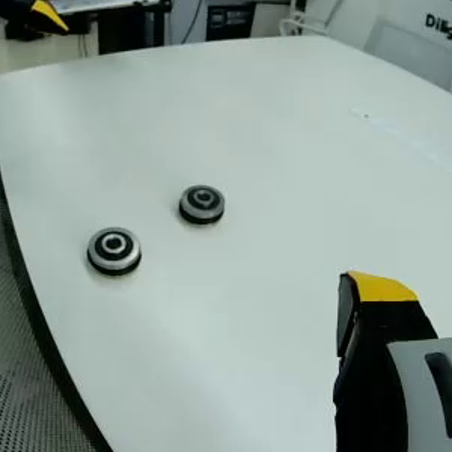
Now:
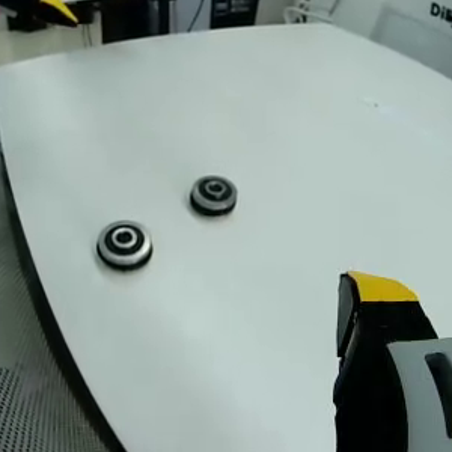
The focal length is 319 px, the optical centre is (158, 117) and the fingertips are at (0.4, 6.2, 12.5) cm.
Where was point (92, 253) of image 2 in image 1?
[82, 259]
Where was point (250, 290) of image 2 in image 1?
[239, 295]
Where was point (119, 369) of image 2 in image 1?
[110, 373]
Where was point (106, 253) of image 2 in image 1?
[96, 259]
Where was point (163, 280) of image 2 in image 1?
[152, 287]
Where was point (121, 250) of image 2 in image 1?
[110, 256]
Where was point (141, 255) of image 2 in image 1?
[130, 261]
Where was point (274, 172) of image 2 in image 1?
[264, 181]
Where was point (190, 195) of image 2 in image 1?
[179, 203]
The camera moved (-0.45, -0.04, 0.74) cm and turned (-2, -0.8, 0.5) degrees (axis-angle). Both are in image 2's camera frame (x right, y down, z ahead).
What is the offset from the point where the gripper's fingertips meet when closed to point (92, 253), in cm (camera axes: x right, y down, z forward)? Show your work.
In image 1: (82, 259)
Lens distortion: too large to triangulate
Depth: about 23.9 cm
Right of the camera: about -5.3 cm
Down from the camera: about 11.0 cm
Offset = (right, down, depth) - fingertips = (-5.3, 11.0, 23.9) - (0.4, 6.2, 12.5) = (-5.7, 4.8, 11.4) cm
Between the fingers? no
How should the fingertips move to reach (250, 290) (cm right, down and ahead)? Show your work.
In image 1: (239, 295)
Lens distortion: too large to triangulate
Depth: about 21.2 cm
Right of the camera: about 7.1 cm
Down from the camera: about 13.2 cm
Offset = (right, down, depth) - fingertips = (7.1, 13.2, 21.2) - (0.4, 6.2, 12.5) = (6.7, 7.0, 8.7) cm
Between the fingers? no
